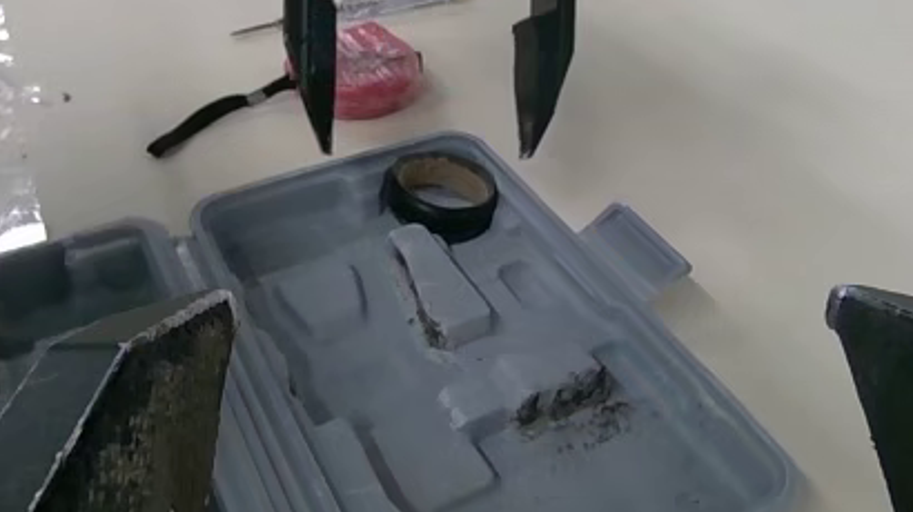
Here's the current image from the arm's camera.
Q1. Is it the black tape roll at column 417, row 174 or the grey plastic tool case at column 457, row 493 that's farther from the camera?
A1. The black tape roll is further.

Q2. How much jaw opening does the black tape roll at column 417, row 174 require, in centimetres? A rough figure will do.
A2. 4 centimetres wide.

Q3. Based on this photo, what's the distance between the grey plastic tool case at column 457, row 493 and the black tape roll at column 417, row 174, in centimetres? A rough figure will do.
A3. Best guess: 14 centimetres.

